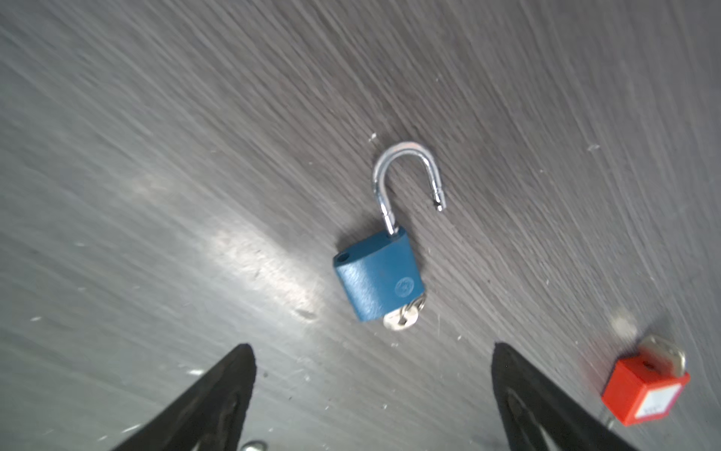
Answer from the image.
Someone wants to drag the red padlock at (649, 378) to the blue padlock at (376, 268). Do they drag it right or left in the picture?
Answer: left
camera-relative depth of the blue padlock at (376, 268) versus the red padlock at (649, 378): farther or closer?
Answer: closer
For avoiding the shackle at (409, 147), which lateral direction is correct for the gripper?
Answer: left
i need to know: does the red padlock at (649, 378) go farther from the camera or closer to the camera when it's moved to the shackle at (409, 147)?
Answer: closer
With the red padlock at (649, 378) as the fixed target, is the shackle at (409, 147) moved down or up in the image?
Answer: down
